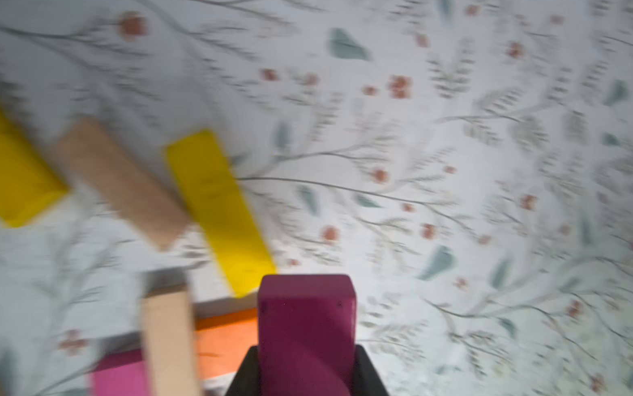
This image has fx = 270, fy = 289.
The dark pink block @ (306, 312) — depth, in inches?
Approx. 2.9 inches.
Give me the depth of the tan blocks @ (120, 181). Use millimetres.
Approx. 139 millimetres.
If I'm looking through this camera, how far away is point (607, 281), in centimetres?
Approx. 25.9 centimetres.
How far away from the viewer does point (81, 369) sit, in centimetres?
Approx. 14.6 centimetres.
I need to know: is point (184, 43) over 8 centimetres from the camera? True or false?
True.
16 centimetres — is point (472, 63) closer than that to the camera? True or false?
False.
